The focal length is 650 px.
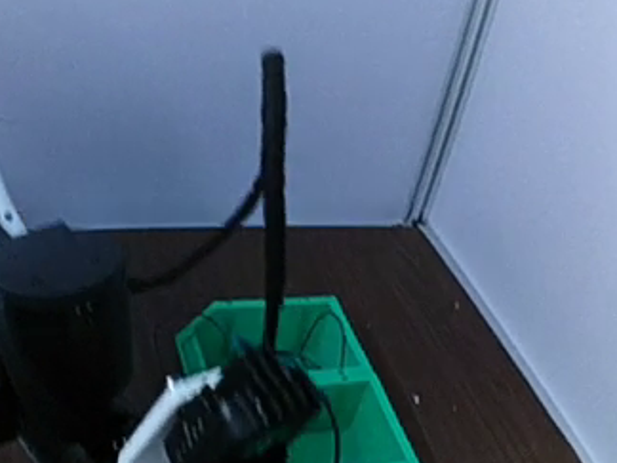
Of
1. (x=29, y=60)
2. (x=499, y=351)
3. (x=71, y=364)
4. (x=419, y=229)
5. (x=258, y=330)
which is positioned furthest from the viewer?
(x=419, y=229)

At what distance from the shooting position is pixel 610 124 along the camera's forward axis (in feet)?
2.33

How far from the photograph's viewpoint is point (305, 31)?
2.890 ft

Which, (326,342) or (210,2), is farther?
(210,2)

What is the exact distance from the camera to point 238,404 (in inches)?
6.65

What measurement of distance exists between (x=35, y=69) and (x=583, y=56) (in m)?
0.70

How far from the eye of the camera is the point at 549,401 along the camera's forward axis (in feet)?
2.54

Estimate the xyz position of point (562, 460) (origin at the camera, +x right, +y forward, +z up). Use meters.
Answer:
(0.304, 0.690, -0.262)

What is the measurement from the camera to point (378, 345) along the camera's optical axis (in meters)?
0.80

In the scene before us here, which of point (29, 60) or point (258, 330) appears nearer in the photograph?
point (258, 330)

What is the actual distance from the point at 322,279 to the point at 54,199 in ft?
1.34

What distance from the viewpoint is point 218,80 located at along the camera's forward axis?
0.88 metres

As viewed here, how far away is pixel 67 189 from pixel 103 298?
0.73 meters

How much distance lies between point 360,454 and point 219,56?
549 millimetres

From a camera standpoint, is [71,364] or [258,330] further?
[258,330]

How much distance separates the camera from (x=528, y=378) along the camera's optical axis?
80.3 cm

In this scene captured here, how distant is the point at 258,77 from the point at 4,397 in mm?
685

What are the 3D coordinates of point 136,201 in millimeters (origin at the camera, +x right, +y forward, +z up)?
(-260, 958, 49)

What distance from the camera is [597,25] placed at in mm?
724

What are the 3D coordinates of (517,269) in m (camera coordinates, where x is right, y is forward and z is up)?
(0.293, 0.876, -0.049)

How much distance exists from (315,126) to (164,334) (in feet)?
1.34

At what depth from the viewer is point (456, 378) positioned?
2.531ft

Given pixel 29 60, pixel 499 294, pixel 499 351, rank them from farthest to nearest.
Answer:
pixel 499 294 > pixel 499 351 > pixel 29 60
